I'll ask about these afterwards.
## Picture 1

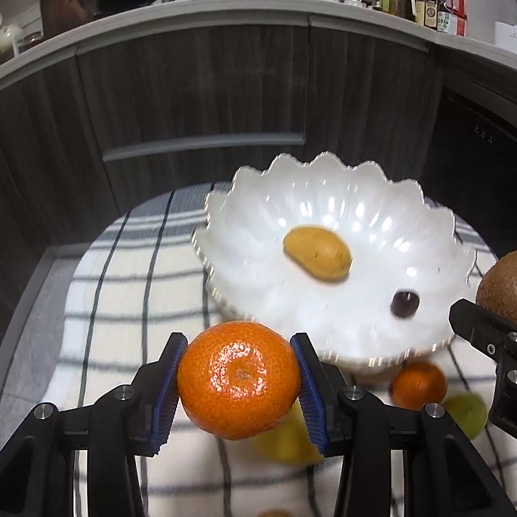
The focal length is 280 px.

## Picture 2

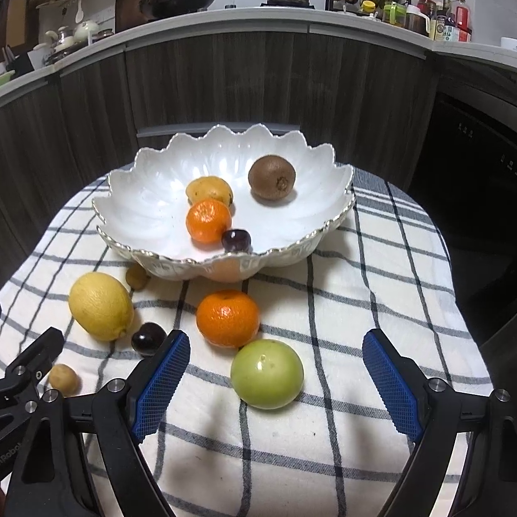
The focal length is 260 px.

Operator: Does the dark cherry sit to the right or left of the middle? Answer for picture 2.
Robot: left
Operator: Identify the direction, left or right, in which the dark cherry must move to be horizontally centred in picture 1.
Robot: left
